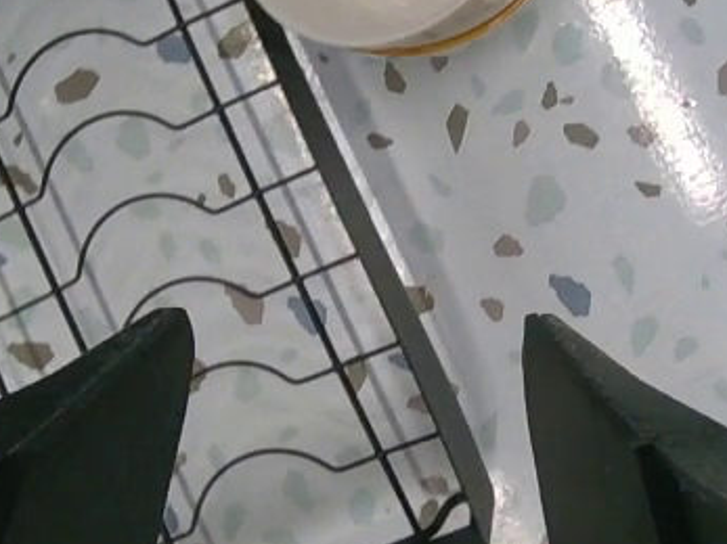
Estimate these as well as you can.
Q1. Report the depth value at the surface at column 338, row 291. Answer in mm. Tell me briefly.
A1. The estimated depth of the surface at column 338, row 291 from the camera is 328 mm.

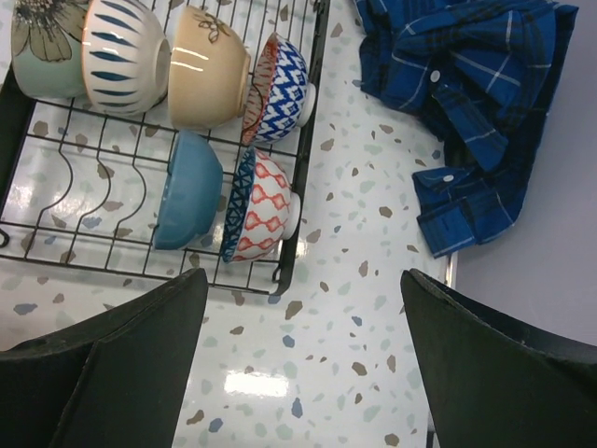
Q2. Report the depth value at the surface at column 518, row 331. Answer in mm. Tell me briefly.
A2. The estimated depth of the surface at column 518, row 331 from the camera is 81 mm.

